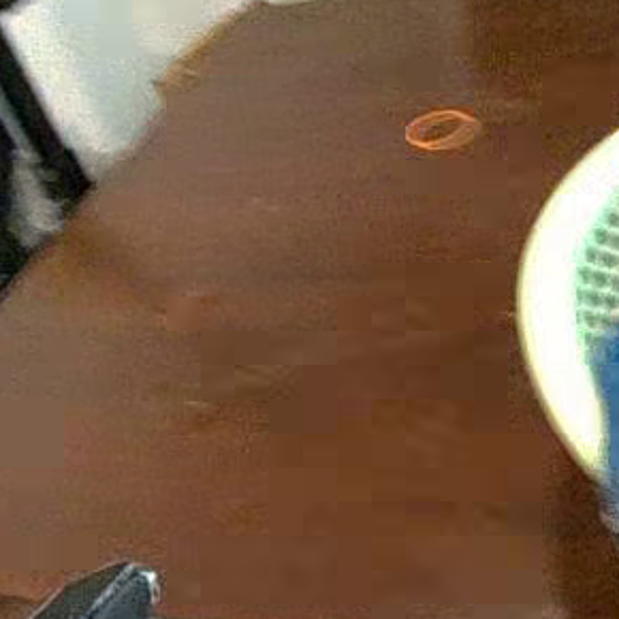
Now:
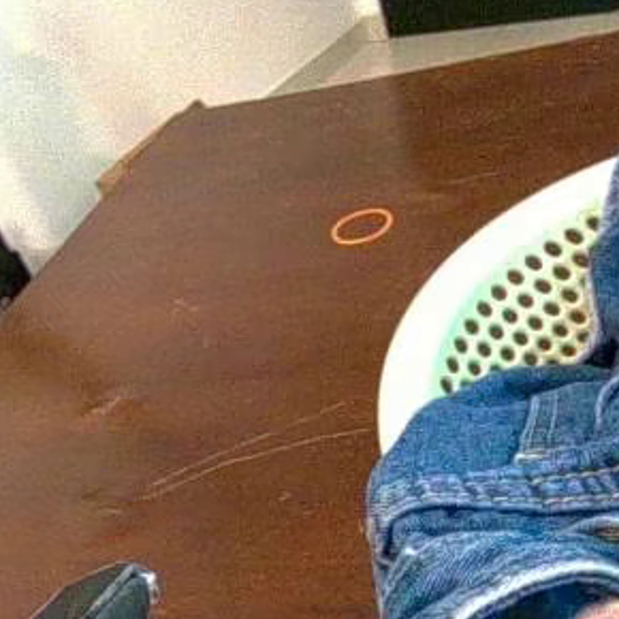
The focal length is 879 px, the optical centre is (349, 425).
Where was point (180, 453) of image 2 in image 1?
[256, 351]
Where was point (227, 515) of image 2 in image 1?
[303, 412]
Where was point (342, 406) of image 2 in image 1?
[424, 308]
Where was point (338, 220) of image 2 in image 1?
[412, 122]
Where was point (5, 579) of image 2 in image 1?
[90, 465]
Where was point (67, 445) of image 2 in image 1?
[144, 339]
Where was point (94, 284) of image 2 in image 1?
[166, 183]
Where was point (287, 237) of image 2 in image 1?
[360, 139]
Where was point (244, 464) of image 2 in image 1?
[320, 363]
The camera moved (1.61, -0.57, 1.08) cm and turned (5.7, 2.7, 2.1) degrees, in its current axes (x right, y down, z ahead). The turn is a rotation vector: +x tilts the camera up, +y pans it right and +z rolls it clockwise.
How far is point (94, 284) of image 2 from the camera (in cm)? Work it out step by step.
In image 1: (166, 183)
Lens distortion: small
Without the rotation = (166, 183) rotated by (-5.7, -2.7, -2.1) degrees = (120, 280)
Shift in x = 120 - 94 = 26 px
Pixels from centre = 120 - 349 = -229 px
Depth = (focal length * move right - pixels from centre * move ahead) / shift = (879 * 1.61 - (-229) * 1.08) / 26 = (1415.19 - (-247.32)) / 26 = 1662.51 / 26 = 63.9 cm
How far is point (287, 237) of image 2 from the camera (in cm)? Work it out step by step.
In image 1: (360, 139)
Lens distortion: small
Without the rotation = (360, 139) rotated by (-5.7, -2.7, -2.1) degrees = (310, 233)
Shift in x = 310 - 287 = 23 px
Pixels from centre = 310 - 349 = -39 px
Depth = (focal length * move right - pixels from centre * move ahead) / shift = (879 * 1.61 - (-39) * 1.08) / 23 = (1415.19 - (-42.12)) / 23 = 1457.31 / 23 = 63.4 cm
